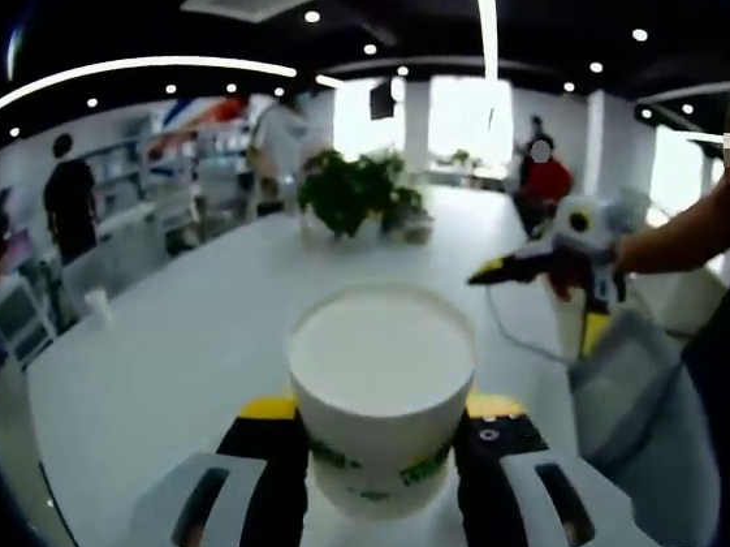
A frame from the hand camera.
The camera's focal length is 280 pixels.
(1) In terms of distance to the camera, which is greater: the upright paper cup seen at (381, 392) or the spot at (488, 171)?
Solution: The spot at (488, 171).
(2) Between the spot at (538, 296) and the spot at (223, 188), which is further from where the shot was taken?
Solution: The spot at (223, 188).
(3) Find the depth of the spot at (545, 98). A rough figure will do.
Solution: 3.5 m.
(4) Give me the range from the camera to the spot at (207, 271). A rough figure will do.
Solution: 0.8 m.
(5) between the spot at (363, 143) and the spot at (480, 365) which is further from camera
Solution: The spot at (363, 143).
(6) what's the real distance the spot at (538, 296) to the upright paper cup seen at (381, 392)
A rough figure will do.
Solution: 0.7 m.
